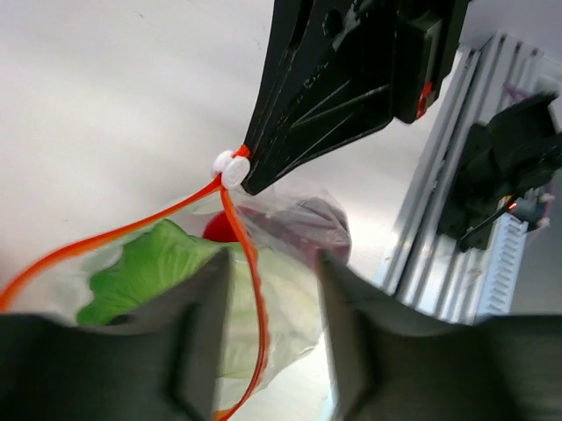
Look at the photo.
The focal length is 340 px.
Q1. Given point [15, 227] and point [342, 339], return the one farther from the camera.
A1. point [15, 227]

Q2. Point [261, 90] is how far from the camera, in centimetres?
A2. 14.8

Q3. Point [39, 296] is how far from the camera, in centimetres?
A3. 37.3

Q4. I want to know how far point [39, 221] is from the camera. Use centimetres.
A4. 40.5

Q5. Point [126, 156] — depth, in centimetres?
A5. 44.7

Q6. How far is point [9, 183] from where the picture was taken, in centimetres?
A6. 41.7

